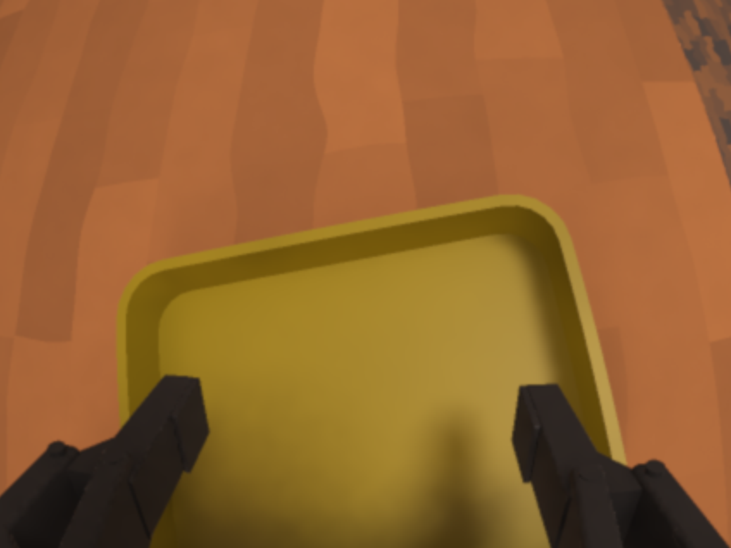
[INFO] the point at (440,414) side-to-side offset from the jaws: right: 2.6 cm
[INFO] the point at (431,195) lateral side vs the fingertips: right
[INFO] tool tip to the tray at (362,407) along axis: 5.0 cm
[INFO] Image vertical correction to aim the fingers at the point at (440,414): down
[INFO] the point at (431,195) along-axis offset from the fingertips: 10.6 cm
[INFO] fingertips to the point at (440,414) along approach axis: 4.7 cm
